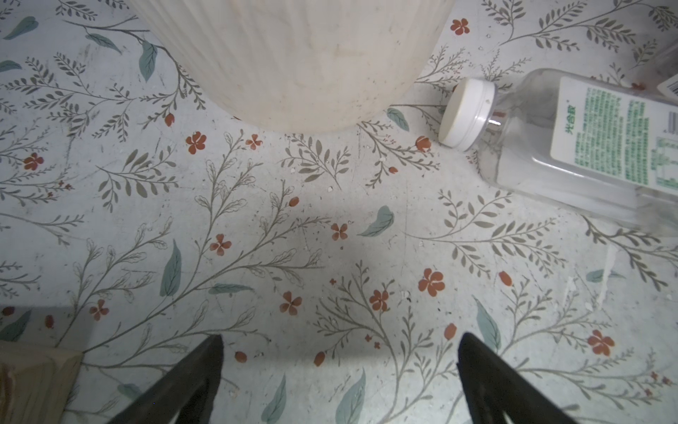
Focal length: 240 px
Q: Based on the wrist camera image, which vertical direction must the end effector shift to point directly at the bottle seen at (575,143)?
up

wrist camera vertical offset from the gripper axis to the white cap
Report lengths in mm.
78 millimeters up

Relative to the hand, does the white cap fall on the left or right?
right

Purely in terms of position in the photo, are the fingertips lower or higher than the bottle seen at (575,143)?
lower

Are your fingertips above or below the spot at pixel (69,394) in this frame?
above

